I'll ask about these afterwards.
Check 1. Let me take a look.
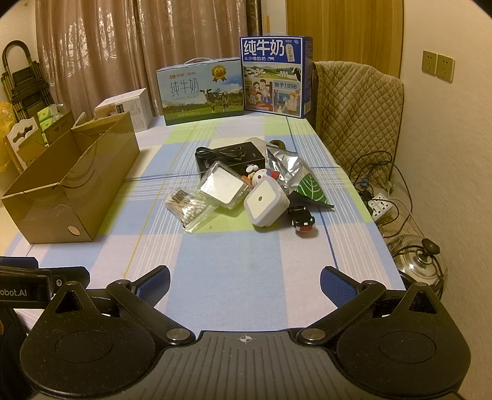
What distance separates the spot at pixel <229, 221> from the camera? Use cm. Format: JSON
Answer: {"result_cm": 37.6}
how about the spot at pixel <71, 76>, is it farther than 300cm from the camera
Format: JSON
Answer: {"result": false}
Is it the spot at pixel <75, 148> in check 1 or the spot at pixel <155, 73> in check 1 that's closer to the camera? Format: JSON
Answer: {"result": "spot at pixel <75, 148> in check 1"}
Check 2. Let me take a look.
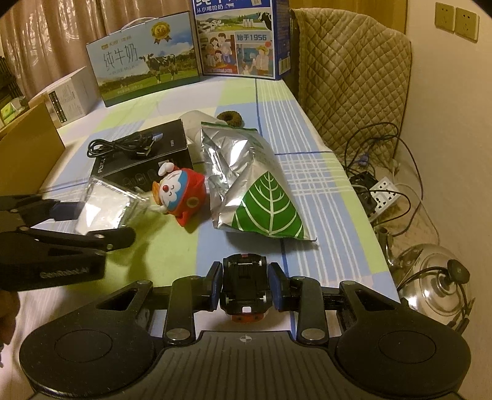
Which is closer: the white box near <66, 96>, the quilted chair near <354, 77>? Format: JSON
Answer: {"result": "white box"}
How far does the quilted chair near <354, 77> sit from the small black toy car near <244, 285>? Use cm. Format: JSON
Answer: {"result_cm": 69.3}
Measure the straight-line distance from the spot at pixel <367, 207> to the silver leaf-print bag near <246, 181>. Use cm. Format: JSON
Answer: {"result_cm": 46.0}
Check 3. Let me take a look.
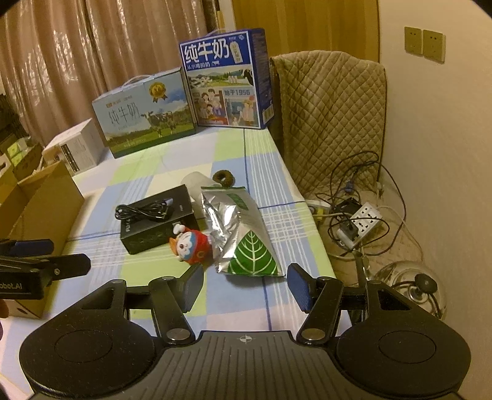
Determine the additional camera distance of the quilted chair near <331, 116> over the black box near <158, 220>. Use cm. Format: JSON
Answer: {"result_cm": 34.1}
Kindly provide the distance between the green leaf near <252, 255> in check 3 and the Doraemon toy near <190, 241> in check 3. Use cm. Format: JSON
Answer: {"result_cm": 8.5}
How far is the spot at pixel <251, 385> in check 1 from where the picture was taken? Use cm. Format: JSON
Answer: {"result_cm": 4.0}
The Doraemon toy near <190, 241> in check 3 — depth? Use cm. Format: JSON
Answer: {"result_cm": 29.7}
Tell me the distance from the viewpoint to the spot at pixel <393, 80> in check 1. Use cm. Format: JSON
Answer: {"result_cm": 67.4}
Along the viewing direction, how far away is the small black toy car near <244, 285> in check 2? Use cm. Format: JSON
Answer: {"result_cm": 12.6}
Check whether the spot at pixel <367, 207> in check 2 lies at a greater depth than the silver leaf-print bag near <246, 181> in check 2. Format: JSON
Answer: {"result": true}
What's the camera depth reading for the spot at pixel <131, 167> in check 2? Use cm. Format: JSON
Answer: {"result_cm": 23.2}
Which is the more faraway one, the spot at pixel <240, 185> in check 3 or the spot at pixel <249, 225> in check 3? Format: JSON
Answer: {"result": "spot at pixel <240, 185> in check 3"}
